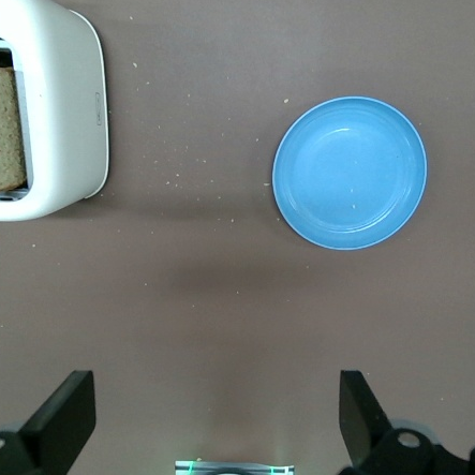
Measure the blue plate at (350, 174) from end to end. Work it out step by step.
Physical span ~ 19.6 cm
Edge pixels: (273, 173), (426, 173)
Span in the image = 426 - 273 = 153 px
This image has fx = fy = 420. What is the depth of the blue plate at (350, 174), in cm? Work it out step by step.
Depth = focal length * physical span / span in the image = 420 * 19.6 / 153 = 53.8 cm
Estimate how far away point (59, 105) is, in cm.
39.9
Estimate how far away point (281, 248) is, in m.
0.58
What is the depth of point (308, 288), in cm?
60.0
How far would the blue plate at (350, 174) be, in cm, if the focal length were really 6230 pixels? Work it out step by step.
Depth = focal length * physical span / span in the image = 6230 * 19.6 / 153 = 798.1 cm
